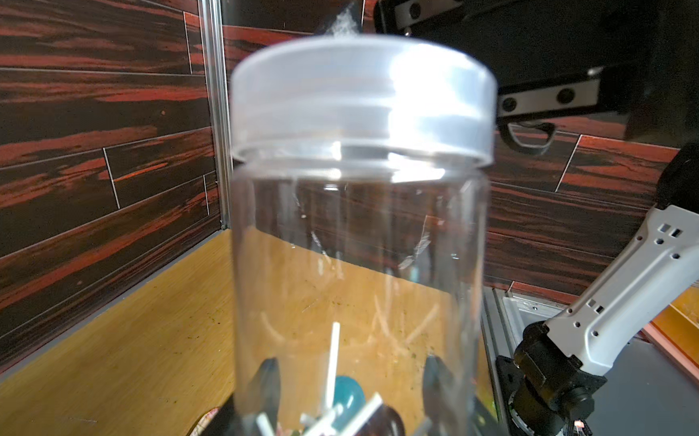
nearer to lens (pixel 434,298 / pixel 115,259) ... pixel 434,298
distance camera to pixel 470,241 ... 7.2 centimeters
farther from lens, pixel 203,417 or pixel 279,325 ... pixel 203,417
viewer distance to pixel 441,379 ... 6.1 centimeters
